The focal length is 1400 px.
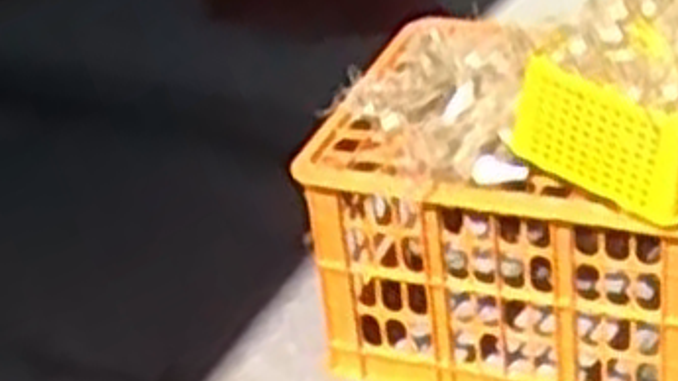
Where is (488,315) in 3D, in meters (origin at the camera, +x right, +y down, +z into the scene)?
(0.170, 0.142, 1.579)

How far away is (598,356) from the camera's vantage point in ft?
4.920

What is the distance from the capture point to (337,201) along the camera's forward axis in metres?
1.505

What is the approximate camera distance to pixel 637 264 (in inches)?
53.82

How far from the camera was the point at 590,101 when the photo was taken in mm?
1301

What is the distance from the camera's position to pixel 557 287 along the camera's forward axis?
144.2 centimetres

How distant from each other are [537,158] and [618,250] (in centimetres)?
12.1

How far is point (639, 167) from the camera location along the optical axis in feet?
4.274

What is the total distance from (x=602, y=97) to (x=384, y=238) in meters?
0.347

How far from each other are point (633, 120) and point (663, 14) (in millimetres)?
154

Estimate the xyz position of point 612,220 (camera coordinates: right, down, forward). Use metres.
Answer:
(0.265, 0.029, 1.345)

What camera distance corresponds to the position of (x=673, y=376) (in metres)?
1.429

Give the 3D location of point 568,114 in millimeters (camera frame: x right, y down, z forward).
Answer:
(220, -72, 1330)

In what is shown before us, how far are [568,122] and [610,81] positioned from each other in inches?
2.79

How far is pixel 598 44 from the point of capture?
1316 millimetres

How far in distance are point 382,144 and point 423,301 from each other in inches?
7.23

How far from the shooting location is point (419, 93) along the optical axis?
1508 millimetres
